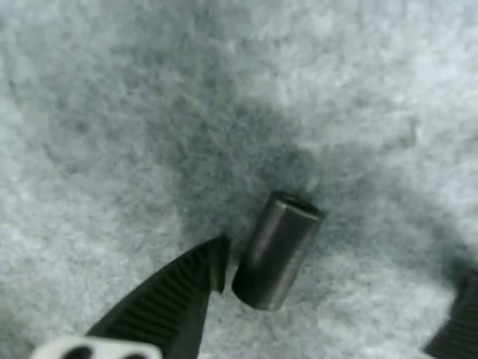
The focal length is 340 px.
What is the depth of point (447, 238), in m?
0.106
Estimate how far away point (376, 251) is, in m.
0.110
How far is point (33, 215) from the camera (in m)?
0.119
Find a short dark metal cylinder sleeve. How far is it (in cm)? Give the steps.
Location: (278, 250)
Edges: (249, 305), (300, 198)
Apparent size = √((300 - 249)² + (305 - 198)²) = 119 px
Actual size ≈ 3.7 cm
Depth = focal length × actual size / apparent size = 340 × 3.7 / 119 = 10.6 cm
